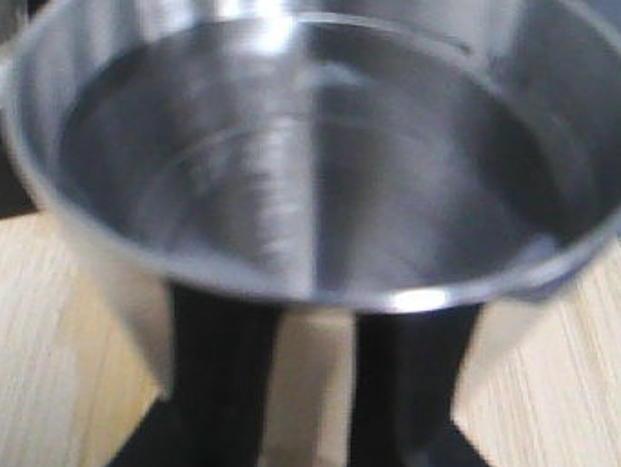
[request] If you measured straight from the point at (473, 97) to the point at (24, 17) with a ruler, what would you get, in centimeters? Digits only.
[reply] 13.3
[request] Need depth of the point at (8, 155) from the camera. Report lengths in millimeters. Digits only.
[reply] 188
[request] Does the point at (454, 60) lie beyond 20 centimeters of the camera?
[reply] no
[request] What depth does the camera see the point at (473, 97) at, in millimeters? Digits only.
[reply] 105
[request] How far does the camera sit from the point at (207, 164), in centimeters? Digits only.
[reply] 11.0
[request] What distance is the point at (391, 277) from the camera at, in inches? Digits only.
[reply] 4.5
